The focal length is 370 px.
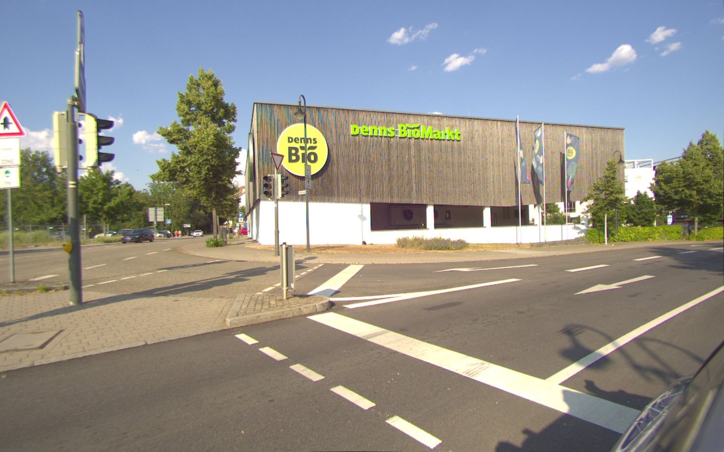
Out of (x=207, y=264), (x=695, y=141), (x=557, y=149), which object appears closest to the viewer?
(x=207, y=264)

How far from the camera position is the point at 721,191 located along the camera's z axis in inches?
1164

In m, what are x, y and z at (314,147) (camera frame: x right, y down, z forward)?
(-2.52, -4.26, 22.15)

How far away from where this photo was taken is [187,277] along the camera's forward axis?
9746 millimetres

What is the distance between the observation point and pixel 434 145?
25059 mm

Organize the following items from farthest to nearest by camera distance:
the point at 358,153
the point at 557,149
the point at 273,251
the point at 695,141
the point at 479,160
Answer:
the point at 695,141 > the point at 557,149 > the point at 479,160 > the point at 358,153 > the point at 273,251

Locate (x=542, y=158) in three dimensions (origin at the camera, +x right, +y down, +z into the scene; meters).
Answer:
(12.46, -4.13, 25.23)

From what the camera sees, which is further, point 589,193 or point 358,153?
point 589,193

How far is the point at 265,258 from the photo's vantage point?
48.2 ft

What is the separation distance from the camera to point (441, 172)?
2519cm

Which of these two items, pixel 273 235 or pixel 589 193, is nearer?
pixel 273 235

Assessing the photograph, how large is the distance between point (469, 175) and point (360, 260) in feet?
49.3

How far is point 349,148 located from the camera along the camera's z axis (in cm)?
2321

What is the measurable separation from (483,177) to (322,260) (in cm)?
1657

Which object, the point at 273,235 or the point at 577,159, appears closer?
the point at 273,235

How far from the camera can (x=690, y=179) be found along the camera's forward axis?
3275cm

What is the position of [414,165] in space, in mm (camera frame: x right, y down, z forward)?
(3744, -3568, 24532)

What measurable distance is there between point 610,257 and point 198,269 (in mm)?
16462

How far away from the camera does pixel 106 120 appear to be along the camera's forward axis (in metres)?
6.88

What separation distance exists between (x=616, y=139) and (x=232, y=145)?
29353 mm

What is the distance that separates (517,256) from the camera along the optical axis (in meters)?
15.8

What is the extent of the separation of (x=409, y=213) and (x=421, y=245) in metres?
10.7

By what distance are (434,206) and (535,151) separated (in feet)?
27.3
